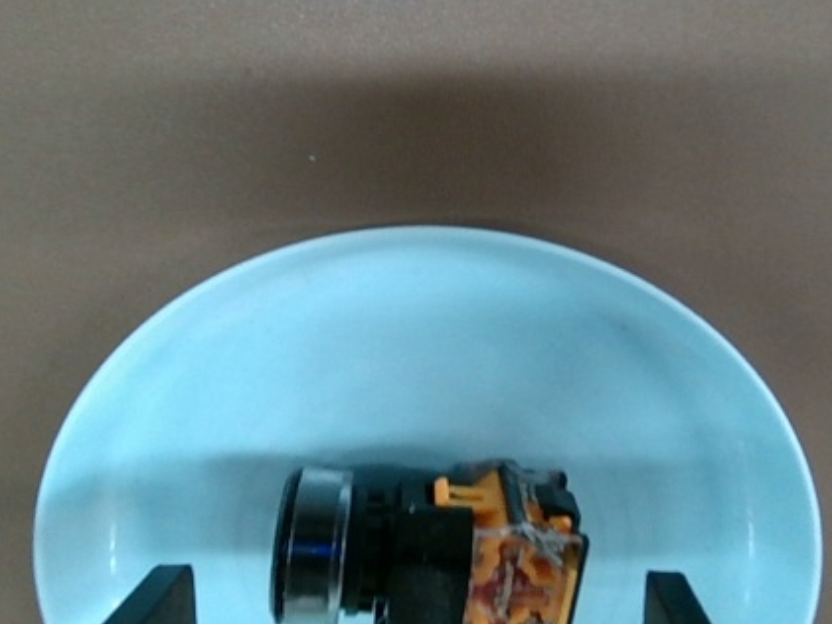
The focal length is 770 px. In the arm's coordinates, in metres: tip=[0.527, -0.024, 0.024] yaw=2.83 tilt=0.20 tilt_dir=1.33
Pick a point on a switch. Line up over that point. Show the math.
Switch: at (433, 561)
Where the gripper would land: (426, 589)
Gap right in the image ≈ 0.001 m
Gap up in the image ≈ 0.007 m
Image right, in the arm's axes = (cos(yaw), sin(yaw)) = (cos(2.83), sin(2.83)) = (-0.952, 0.307)
Image up, in the arm's axes = (-sin(yaw), cos(yaw)) = (-0.307, -0.952)
Move = gap right × image right + gap up × image up = 0.001 × (-0.952, 0.307) + 0.007 × (-0.307, -0.952) = (-0.003, -0.006) m
Target = tip + move = (0.527, -0.024) + (-0.003, -0.006) = (0.524, -0.030) m
Distance to move = √((-0.003)² + (-0.006)²) = 0.007 m
Lined up before the move (within 0.02 m)? 0.007 < 0.02, so yes
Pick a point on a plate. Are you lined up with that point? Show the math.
Plate: at (433, 338)
Where the gripper would land: (426, 589)
Gap right in the image ≈ 0.002 m
Gap up in the image ≈ 0.047 m
Image right, in the arm's axes = (cos(yaw), sin(yaw)) = (cos(2.83), sin(2.83)) = (-0.952, 0.307)
Image up, in the arm's axes = (-sin(yaw), cos(yaw)) = (-0.307, -0.952)
Move = gap right × image right + gap up × image up = 0.002 × (-0.952, 0.307) + 0.047 × (-0.307, -0.952) = (-0.016, -0.044) m
Target = tip + move = (0.527, -0.024) + (-0.016, -0.044) = (0.511, -0.068) m
Distance to move = √((-0.016)² + (-0.044)²) = 0.047 m
Lined up (within 0.02 m)? 0.047 ≥ 0.02, so no
